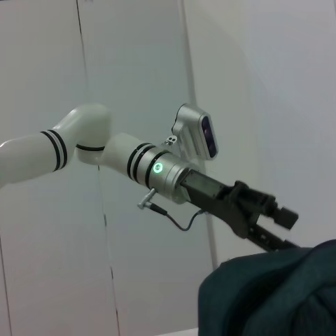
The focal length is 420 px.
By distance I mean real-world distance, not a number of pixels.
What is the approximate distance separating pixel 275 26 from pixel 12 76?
95.9 centimetres

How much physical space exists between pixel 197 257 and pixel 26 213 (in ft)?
2.061

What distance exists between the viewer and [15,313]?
4.776 feet

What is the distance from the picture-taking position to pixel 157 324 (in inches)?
59.38

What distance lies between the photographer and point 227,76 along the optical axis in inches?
48.31

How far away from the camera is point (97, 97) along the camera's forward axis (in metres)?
1.524

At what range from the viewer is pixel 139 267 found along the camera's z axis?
4.974 feet

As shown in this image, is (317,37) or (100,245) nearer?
(317,37)

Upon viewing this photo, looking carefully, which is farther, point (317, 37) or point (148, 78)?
point (148, 78)

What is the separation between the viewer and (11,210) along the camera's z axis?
1472 mm

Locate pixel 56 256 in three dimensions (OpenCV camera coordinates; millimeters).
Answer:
(-393, 312, 1484)

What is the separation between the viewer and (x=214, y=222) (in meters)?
1.519

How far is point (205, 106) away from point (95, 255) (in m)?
0.648

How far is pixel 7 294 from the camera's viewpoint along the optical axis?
1.458 metres

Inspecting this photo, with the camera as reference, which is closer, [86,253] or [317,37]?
[317,37]

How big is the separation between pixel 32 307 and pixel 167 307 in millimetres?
468

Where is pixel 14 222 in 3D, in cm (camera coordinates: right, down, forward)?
(-53.7, 19.0, 147.2)
